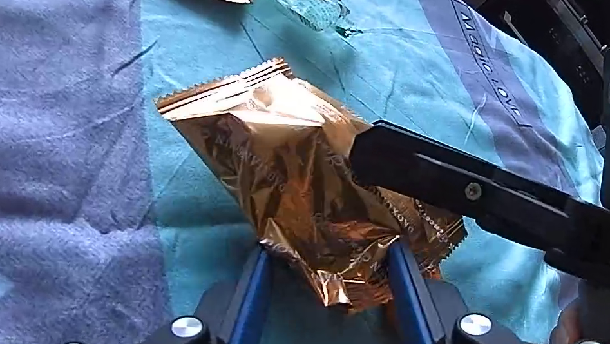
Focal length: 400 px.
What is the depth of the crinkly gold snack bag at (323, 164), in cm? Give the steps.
Real size ≈ 5.0 cm
Opposite edges: (255, 231), (366, 122)
Apparent size = √((366 - 255)² + (231 - 122)²) = 156 px
Distance from the camera = focal length · real size / apparent size = 400 · 5.0 / 156 = 12.8 cm
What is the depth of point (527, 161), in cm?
32.3
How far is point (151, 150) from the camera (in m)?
0.127
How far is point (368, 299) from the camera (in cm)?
12.2
